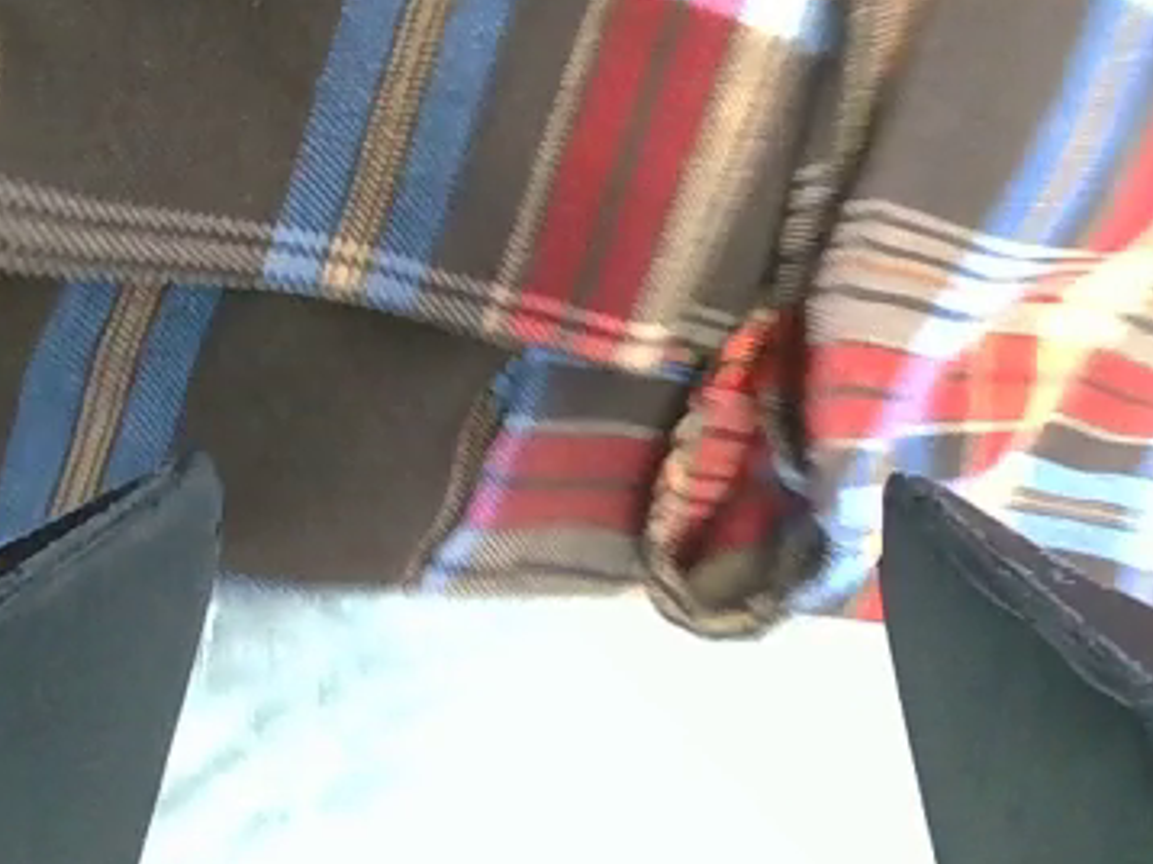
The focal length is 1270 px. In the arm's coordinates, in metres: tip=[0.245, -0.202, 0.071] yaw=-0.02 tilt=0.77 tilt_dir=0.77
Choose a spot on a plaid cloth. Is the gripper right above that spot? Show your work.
Plaid cloth: at (574, 62)
Going straight down, the gripper lands at: (383, 373)
Error right in the image ≈ 0.022 m
Error up in the image ≈ 0.045 m
Image right, in the arm's axes = (cos(yaw), sin(yaw)) = (cos(-0.02), sin(-0.02)) = (1.000, -0.020)
Image up, in the arm's axes = (-sin(yaw), cos(yaw)) = (0.020, 1.000)
Move = error right × image right + error up × image up = 0.022 × (1.000, -0.020) + 0.045 × (0.020, 1.000) = (0.023, 0.045) m
Goal = tip + move = (0.245, -0.202) + (0.023, 0.045) = (0.268, -0.157) m
Length of the move = √(0.023² + 0.045²) = 0.051 m
Lined up (within 0.02 m)? 0.051 ≥ 0.02, so no
